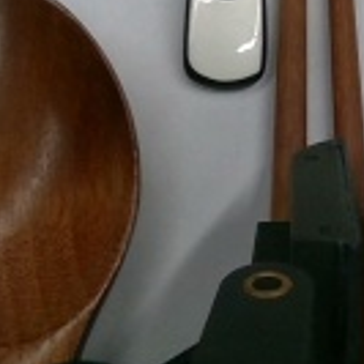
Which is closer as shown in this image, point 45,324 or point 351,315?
point 351,315

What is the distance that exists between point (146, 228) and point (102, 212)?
0.038ft

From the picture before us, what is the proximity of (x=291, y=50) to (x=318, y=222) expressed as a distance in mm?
60

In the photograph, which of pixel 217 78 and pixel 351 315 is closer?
pixel 351 315

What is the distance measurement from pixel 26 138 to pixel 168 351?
4.5 cm

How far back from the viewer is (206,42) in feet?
0.411

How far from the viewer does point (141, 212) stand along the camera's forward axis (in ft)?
0.386

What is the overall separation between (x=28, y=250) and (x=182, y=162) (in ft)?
0.106

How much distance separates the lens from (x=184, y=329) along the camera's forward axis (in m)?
0.108

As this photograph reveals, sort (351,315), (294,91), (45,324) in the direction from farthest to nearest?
1. (294,91)
2. (45,324)
3. (351,315)

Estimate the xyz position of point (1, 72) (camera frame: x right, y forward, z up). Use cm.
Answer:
(-3.2, 11.5, 2.0)

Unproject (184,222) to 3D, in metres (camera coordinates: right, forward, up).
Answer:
(0.001, 0.116, -0.008)

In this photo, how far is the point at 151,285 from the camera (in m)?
0.112

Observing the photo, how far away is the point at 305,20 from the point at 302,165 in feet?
0.173

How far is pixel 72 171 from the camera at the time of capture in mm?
111

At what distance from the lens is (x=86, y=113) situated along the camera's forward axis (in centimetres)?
11.3

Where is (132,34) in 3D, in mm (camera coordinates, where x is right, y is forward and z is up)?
(-10, 135, 33)

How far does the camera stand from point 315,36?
131 millimetres

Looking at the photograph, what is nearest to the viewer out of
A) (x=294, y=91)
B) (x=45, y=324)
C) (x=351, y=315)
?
(x=351, y=315)

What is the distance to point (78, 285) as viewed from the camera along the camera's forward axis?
0.103m

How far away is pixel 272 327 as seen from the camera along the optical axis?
6.2 cm

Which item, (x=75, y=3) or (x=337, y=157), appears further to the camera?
(x=75, y=3)

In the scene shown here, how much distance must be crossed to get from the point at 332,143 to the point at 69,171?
47mm
